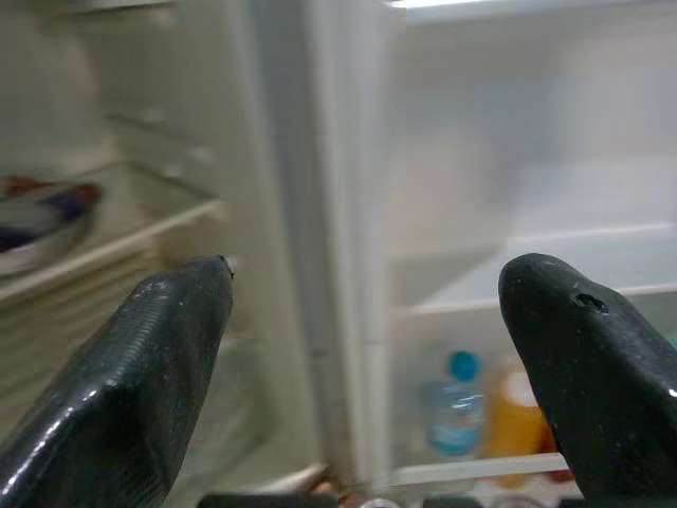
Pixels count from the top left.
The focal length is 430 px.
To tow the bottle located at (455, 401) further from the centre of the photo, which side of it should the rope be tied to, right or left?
Right.
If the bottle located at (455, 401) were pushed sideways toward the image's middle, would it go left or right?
Left.
